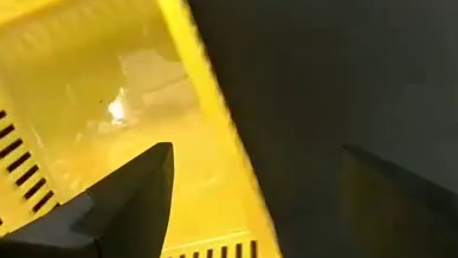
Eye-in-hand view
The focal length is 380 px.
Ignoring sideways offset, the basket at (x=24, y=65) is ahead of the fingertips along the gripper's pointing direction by 0.067 m.
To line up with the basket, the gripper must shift left.
